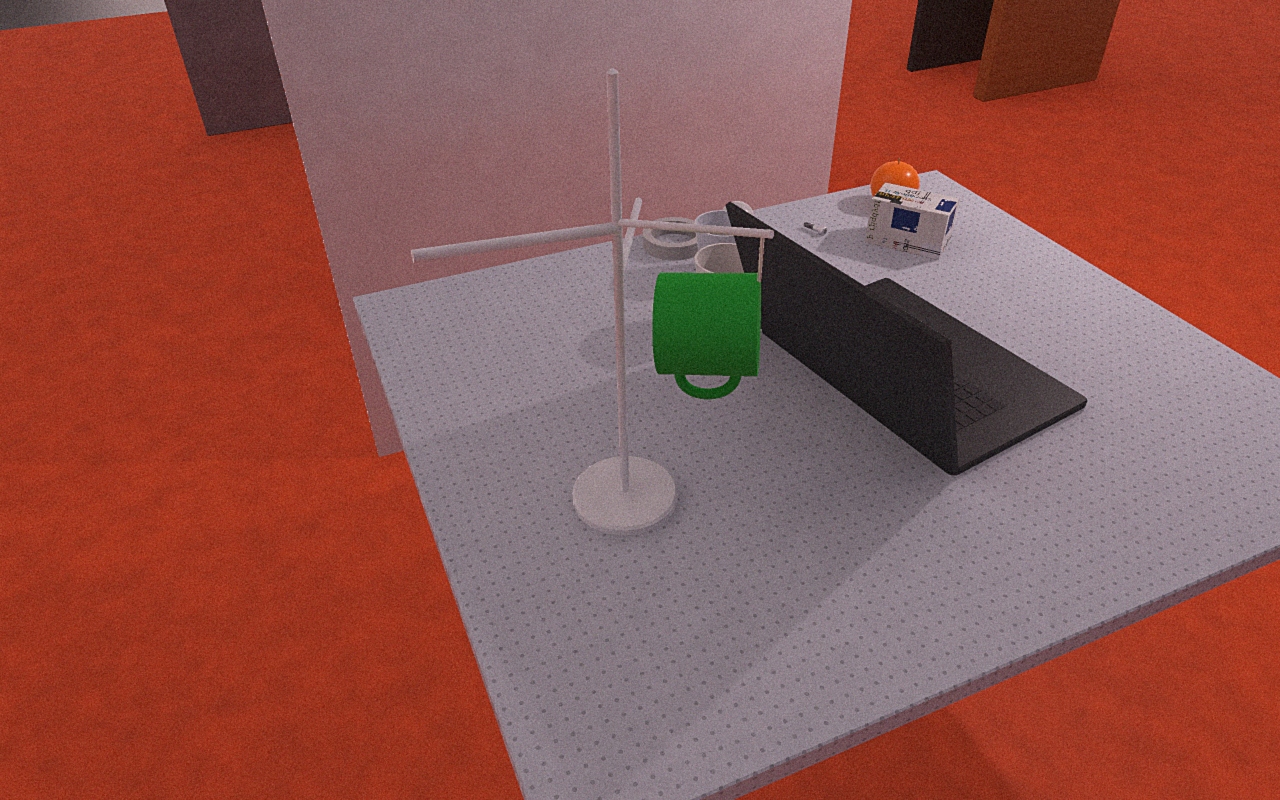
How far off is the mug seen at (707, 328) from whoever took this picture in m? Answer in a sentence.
That's 0.73 m.

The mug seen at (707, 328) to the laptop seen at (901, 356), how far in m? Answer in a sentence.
My estimate is 0.33 m.

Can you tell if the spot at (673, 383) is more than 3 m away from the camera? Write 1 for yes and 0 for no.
0

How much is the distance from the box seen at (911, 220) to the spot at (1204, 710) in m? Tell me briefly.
approx 0.94 m

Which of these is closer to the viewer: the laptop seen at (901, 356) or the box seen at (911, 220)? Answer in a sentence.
The laptop is closer.

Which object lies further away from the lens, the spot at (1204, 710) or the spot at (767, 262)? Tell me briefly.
The spot at (1204, 710), by depth.

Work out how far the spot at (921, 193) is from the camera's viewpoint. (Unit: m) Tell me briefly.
1.44 m.

